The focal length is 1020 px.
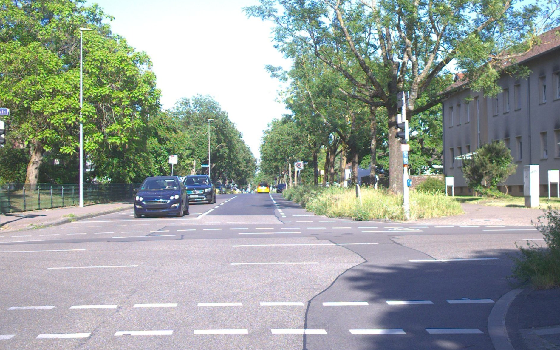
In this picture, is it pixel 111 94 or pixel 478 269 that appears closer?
pixel 478 269

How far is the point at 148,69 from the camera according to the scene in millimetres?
51093

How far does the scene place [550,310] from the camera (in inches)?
417

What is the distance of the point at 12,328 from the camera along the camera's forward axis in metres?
9.94

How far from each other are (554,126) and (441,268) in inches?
1458

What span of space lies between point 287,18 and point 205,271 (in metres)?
22.8

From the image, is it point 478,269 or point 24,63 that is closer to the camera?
point 478,269

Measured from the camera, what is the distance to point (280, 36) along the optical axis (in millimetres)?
35513

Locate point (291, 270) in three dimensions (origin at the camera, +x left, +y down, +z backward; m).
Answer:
(-0.17, 1.42, -15.39)

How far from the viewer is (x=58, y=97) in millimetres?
48730

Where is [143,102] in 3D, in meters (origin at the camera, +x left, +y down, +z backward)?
(7.01, -3.72, -52.54)

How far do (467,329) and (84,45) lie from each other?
151 feet

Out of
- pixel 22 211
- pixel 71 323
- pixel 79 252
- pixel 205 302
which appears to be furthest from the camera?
pixel 22 211

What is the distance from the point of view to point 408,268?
51.6ft

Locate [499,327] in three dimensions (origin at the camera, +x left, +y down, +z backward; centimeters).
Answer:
(-210, 145, -981)

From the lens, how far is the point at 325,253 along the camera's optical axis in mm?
18587

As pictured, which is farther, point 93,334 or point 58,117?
point 58,117

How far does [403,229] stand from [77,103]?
88.5 feet

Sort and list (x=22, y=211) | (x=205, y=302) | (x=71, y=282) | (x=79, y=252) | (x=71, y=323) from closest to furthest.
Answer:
(x=71, y=323) → (x=205, y=302) → (x=71, y=282) → (x=79, y=252) → (x=22, y=211)

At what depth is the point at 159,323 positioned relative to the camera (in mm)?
10098

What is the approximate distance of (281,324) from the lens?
10.0m

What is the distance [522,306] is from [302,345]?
3.25 m

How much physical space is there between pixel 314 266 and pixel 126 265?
3.12 m
